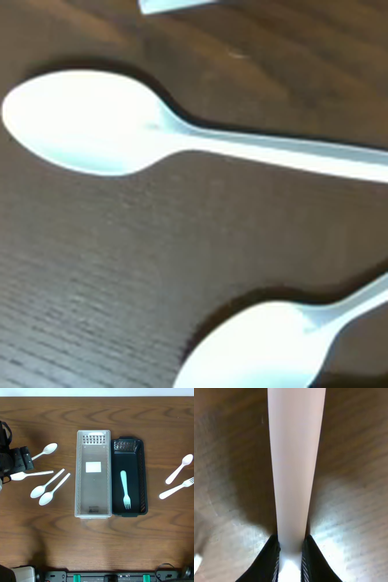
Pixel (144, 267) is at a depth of 28.8 centimeters.
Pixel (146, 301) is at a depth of 28.9 centimeters.
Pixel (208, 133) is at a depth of 28.3 centimeters.
